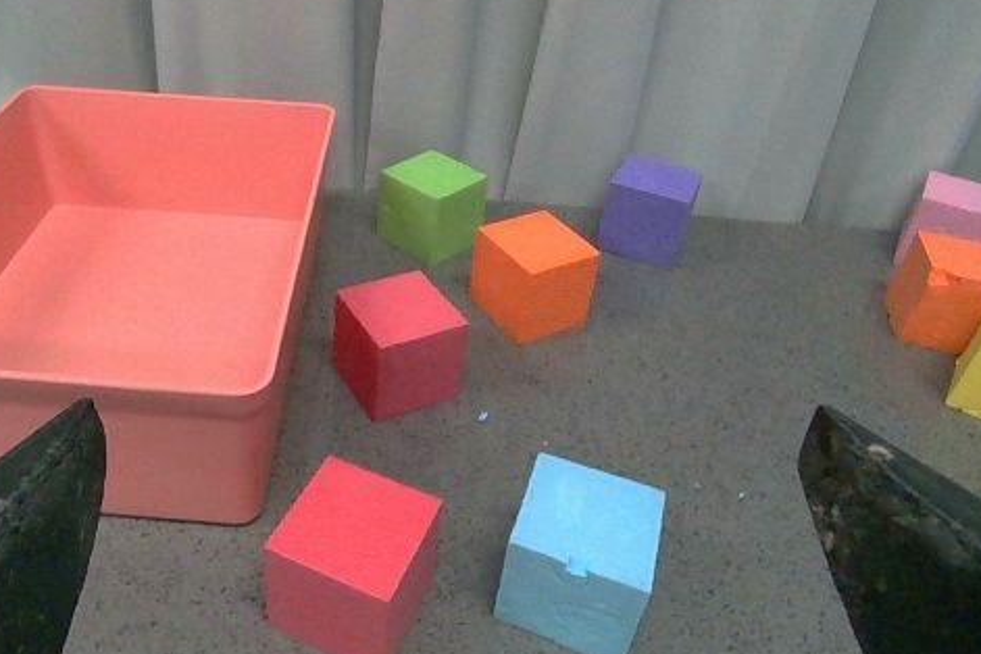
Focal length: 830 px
Hey, how wide's the block near [350, 555]? -> 7 cm
What's the range from the camera to the block near [350, 555]? -> 35 cm
